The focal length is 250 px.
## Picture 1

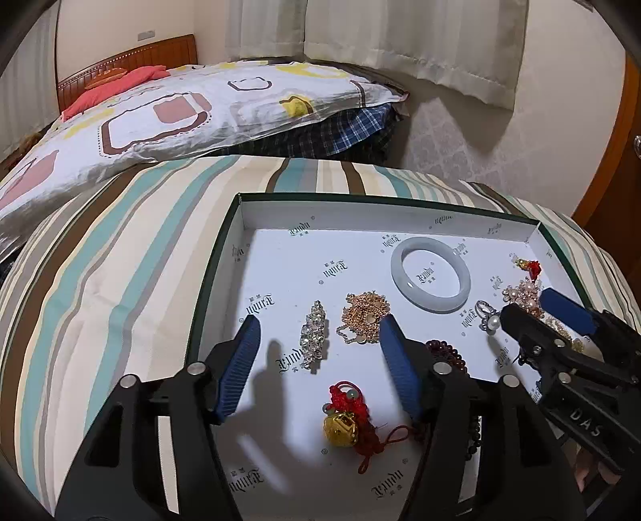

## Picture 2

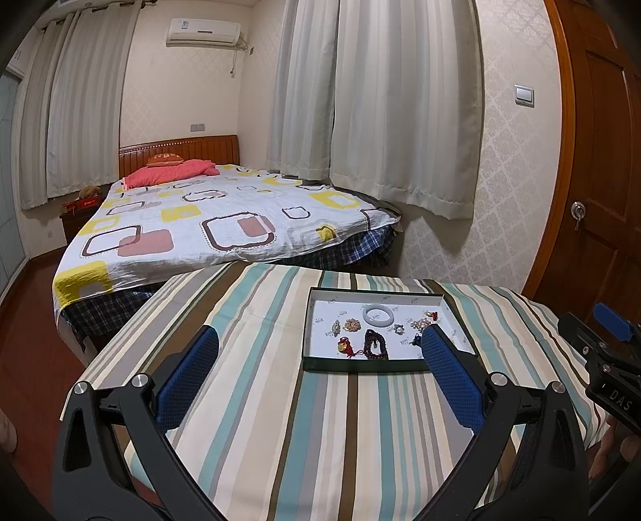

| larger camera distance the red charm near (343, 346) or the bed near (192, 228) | The bed. |
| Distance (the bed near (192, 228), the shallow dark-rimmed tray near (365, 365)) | 73 cm. |
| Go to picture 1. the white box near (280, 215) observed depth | 19 cm. |
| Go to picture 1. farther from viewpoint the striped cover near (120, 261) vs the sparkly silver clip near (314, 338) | The striped cover. |
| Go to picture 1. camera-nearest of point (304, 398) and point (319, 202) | Point (304, 398). |
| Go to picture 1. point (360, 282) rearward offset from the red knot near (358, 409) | 7 cm. |
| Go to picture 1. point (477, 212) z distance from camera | 20 cm. |
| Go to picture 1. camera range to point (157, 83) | 83 cm. |
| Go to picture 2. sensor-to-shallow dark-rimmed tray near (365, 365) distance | 37 cm. |
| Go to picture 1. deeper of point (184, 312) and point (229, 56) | Point (229, 56). |
